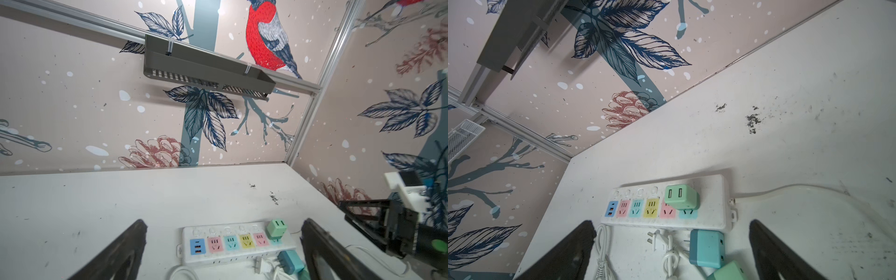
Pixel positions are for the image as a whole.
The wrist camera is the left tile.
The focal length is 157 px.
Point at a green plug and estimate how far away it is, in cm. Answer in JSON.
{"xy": [276, 226], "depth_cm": 40.3}
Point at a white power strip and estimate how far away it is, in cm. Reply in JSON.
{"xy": [237, 242], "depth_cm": 39.3}
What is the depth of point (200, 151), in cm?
71.0
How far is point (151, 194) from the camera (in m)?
0.495
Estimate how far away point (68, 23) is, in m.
0.399
